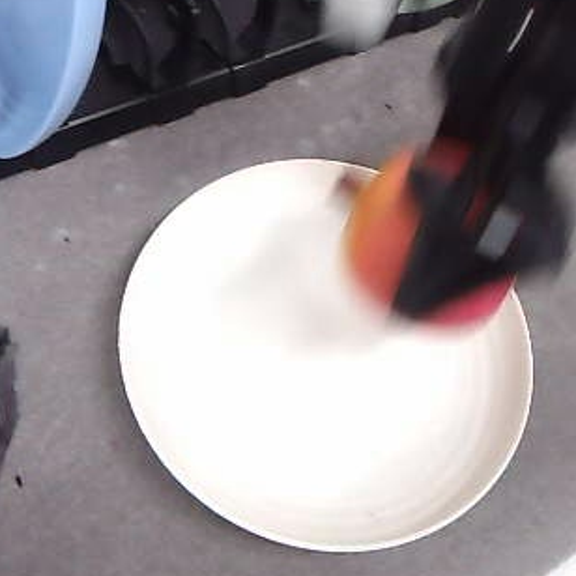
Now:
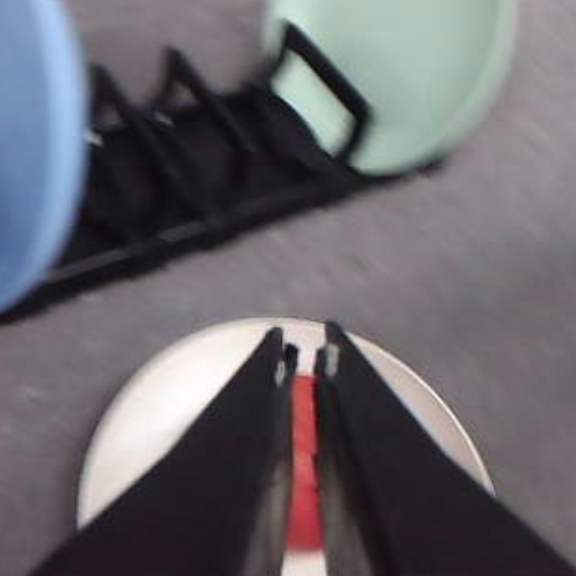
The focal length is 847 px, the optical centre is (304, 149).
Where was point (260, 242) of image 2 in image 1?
[287, 87]
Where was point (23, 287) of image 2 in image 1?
[50, 126]
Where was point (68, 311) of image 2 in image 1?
[96, 155]
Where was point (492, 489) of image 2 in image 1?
[525, 319]
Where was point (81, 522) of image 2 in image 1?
[121, 351]
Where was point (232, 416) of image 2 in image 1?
on the gripper
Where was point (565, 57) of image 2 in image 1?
out of view
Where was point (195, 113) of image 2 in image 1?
out of view
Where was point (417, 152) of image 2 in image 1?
out of view
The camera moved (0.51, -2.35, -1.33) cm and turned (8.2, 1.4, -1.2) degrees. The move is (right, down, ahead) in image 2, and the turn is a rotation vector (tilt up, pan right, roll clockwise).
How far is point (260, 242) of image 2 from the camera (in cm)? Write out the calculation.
In image 1: (287, 87)
Lens distortion: small
Corrected for the turn = (287, 87) rotated by (-8.2, -1.4, 1.2) degrees = (266, 208)
Disparity in y = 208 - 242 = -34 px
Pixels from centre = 208 - 149 = 59 px
Depth = (focal length · move down - pixels from centre · move ahead) / disparity = (847 · (-2.35) - 59 · (-1.33)) / (-34) = (-1990.45 - (-78.47)) / (-34) = -1911.98 / (-34) = 56.2 cm
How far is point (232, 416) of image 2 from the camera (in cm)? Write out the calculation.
In image 1: it moves with the camera, so can't triangulate
Depth by eye ≈ 9.6 cm
